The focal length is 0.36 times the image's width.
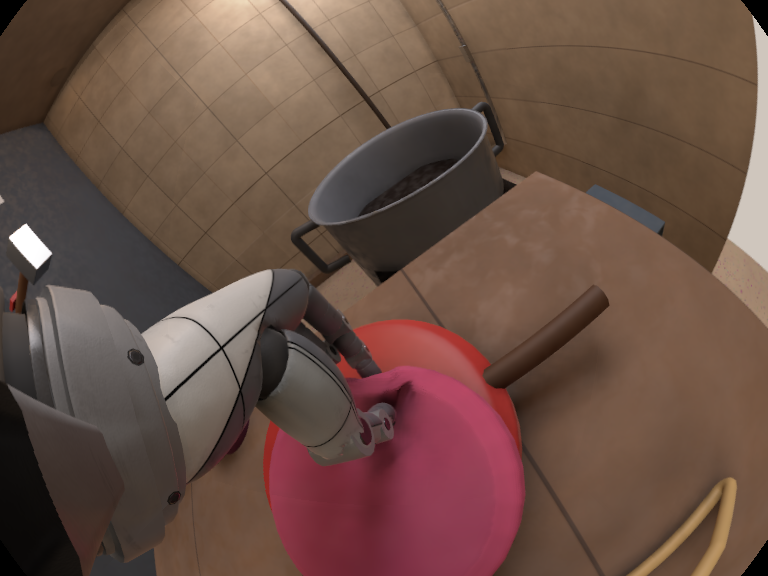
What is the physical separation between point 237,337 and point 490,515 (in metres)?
0.138

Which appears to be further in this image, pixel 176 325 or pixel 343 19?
pixel 343 19

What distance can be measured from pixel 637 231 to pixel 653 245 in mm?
25

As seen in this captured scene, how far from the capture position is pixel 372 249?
0.802m

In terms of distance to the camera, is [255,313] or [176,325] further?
[255,313]

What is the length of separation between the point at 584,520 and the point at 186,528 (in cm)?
55.7

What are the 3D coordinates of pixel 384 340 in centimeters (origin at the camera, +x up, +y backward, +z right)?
(-4.7, -24.7, 0.0)

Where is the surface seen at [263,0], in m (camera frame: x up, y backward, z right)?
(1.576, -0.812, -0.660)

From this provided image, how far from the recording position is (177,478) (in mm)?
37

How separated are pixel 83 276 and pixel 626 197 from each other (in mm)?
2526

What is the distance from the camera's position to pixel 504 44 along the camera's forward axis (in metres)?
0.814

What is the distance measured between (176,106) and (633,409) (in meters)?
1.962

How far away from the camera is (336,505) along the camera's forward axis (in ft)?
0.449

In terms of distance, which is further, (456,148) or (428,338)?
(456,148)

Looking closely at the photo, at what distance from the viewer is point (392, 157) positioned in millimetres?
1182

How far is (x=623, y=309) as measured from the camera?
0.178 m

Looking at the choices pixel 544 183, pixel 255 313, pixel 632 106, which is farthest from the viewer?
pixel 632 106

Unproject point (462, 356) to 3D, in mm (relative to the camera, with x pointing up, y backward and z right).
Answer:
(-52, -201, 60)

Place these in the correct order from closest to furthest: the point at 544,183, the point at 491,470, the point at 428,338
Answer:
the point at 491,470 < the point at 428,338 < the point at 544,183

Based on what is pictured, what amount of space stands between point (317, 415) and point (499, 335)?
0.655 feet

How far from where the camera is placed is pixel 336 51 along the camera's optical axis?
1.152 m

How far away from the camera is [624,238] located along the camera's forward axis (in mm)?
209

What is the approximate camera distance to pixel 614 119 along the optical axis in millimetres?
636
